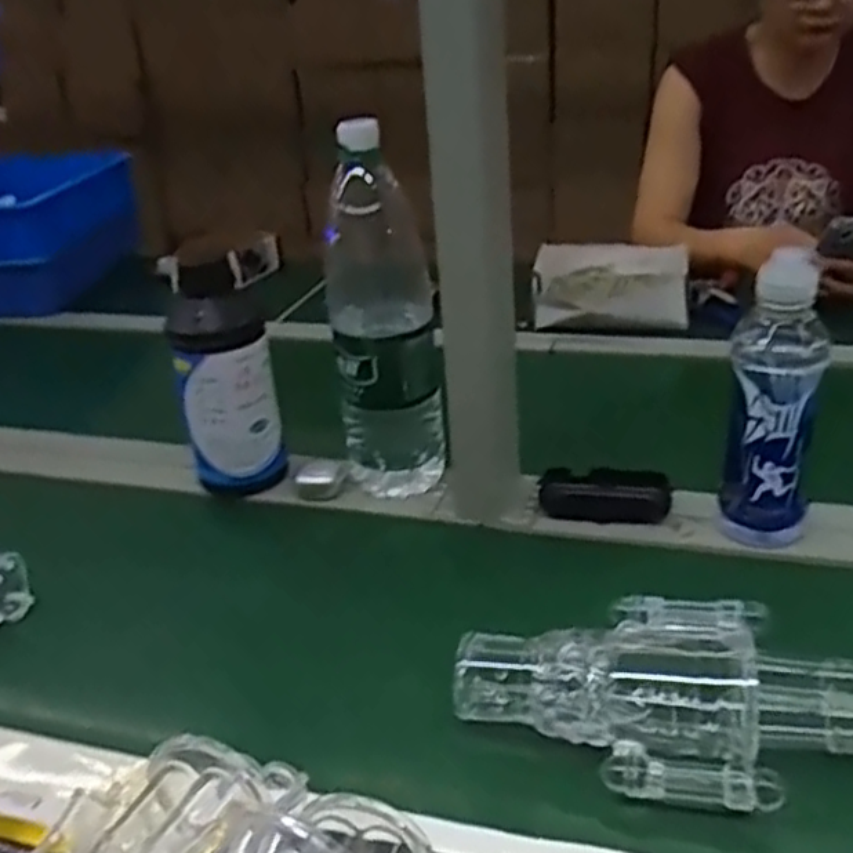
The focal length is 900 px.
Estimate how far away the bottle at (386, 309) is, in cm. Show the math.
Edges: (359, 117), (403, 498)
Actual size: about 33.5 cm
Size in the image = sqrt((403 - 359)^2 + (498 - 117)^2) = 384 px
Distance from the camera = focal length * actual size / size in the image = 900 * 33.5 / 384 = 78.5 cm
